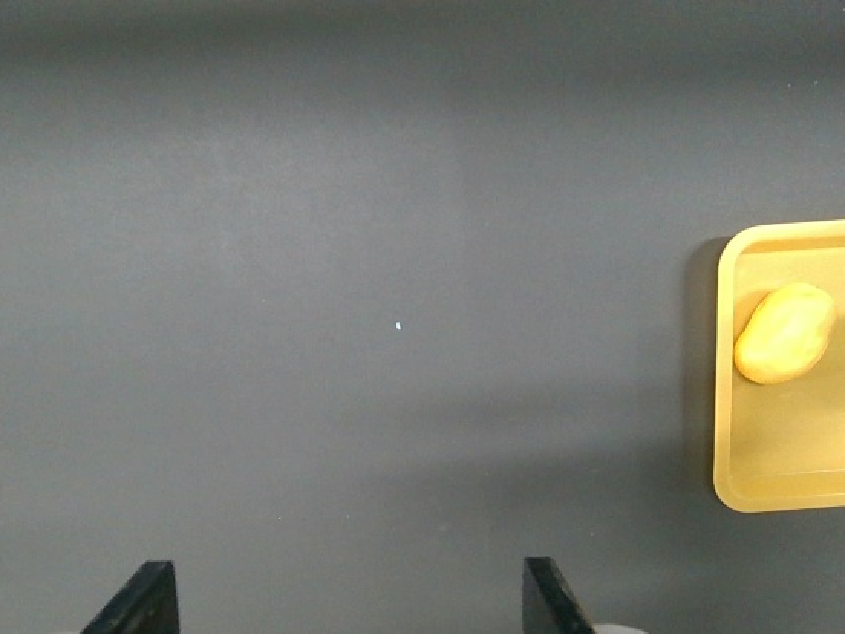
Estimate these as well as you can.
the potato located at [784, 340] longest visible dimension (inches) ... 3.5
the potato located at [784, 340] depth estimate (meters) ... 0.495
